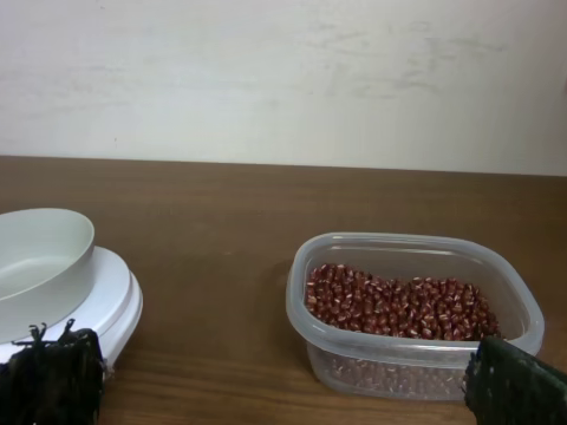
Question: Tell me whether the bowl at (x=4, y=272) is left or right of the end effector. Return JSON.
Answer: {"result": "left"}

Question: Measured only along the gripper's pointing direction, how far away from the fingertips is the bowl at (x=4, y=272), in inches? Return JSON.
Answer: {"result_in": 7.6}

